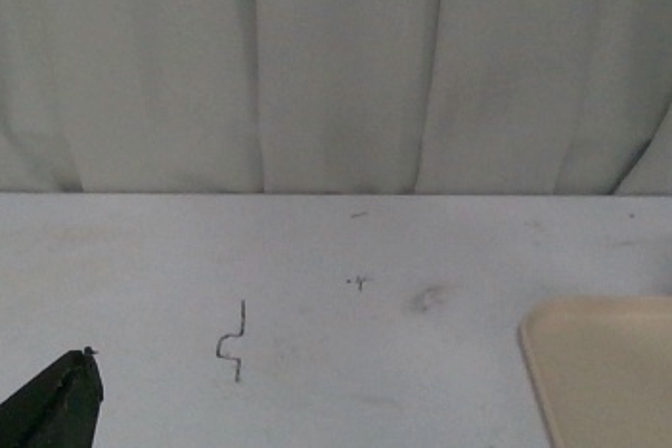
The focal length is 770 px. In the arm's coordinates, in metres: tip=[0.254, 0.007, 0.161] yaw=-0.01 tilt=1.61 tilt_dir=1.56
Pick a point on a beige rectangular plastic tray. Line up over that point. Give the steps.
Beige rectangular plastic tray: at (623, 368)
Spot straight below the gripper: below the image
Offset right in the image ≈ 0.172 m
Offset up in the image ≈ 0.264 m
Image right, in the arm's axes = (cos(yaw), sin(yaw)) = (cos(-0.01), sin(-0.01)) = (1.000, -0.010)
Image up, in the arm's axes = (-sin(yaw), cos(yaw)) = (0.010, 1.000)
Move = offset right × image right + offset up × image up = 0.172 × (1.000, -0.010) + 0.264 × (0.010, 1.000) = (0.175, 0.262) m
Target = tip + move = (0.254, 0.007) + (0.175, 0.262) = (0.429, 0.269) m
Length of the move = √(0.175² + 0.262²) = 0.315 m
Lined up to begin with (within 0.02 m)? 0.315 ≥ 0.02, so no
